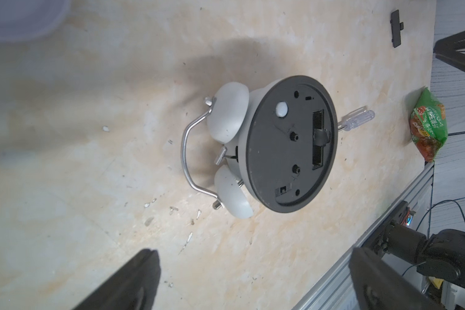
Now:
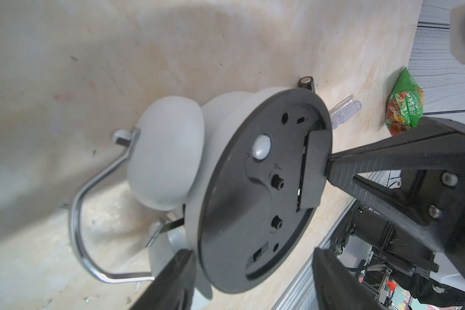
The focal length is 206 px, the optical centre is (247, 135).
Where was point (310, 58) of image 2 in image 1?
[320, 72]
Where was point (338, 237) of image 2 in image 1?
[370, 246]
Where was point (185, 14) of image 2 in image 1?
[236, 43]
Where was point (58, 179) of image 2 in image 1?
[169, 125]
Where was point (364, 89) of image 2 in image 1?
[379, 103]
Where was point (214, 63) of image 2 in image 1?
[251, 71]
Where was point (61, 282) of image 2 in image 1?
[161, 189]
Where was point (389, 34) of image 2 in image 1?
[399, 57]
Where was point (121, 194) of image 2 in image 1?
[196, 143]
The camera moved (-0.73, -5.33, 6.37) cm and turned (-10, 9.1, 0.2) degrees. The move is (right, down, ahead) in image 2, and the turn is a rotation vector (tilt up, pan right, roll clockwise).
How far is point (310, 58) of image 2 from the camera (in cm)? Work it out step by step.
Match in image 1: (320, 72)
Lens distortion: small
Without the rotation = (320, 72) rotated by (10, -9.1, -0.2) degrees = (288, 34)
Shift in y = 34 - 58 = -24 px
Pixels from centre = 34 - 135 = -101 px
Depth = (focal length × move down - pixels from centre × move ahead) / shift = (206 × (-5.33) - (-101) × 6.37) / (-24) = (-1097.98 - (-643.37)) / (-24) = -454.61 / (-24) = 18.9 cm
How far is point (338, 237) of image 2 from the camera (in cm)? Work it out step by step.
Match in image 1: (370, 246)
Lens distortion: small, but non-square pixels can throw off triangulation
Depth ≈ 39.1 cm
